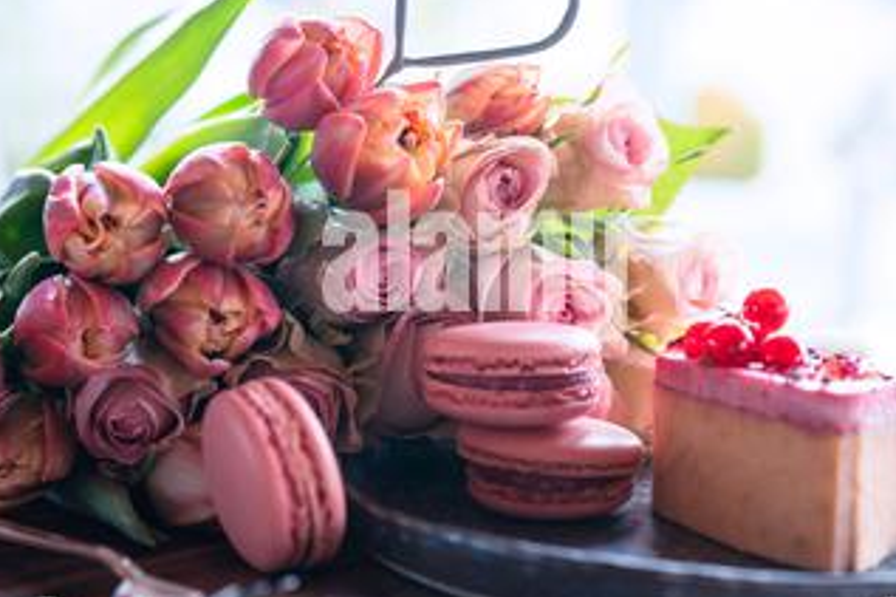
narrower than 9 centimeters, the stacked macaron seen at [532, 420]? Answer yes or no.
Yes.
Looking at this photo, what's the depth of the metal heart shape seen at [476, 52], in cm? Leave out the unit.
56.3
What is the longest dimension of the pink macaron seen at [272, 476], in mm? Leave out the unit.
46
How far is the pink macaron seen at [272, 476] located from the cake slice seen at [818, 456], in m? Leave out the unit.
0.134
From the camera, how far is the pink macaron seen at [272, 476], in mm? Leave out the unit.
473
